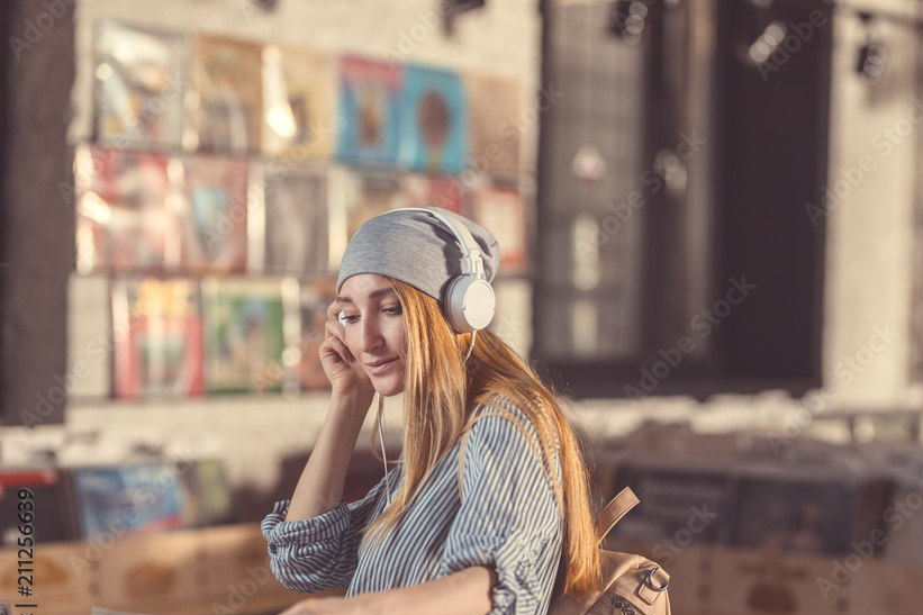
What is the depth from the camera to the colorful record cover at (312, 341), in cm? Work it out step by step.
Opposite edges: (318, 281), (315, 390)
Actual size parallel to the image plane ≈ 38.8 cm
Size in the image = √((318 − 315)² + (390 − 281)²) = 109 px
Focal length ≈ 1290 px
Depth = focal length × actual size ÷ size in the image = 1290 × 38.8 ÷ 109 = 459.2 cm
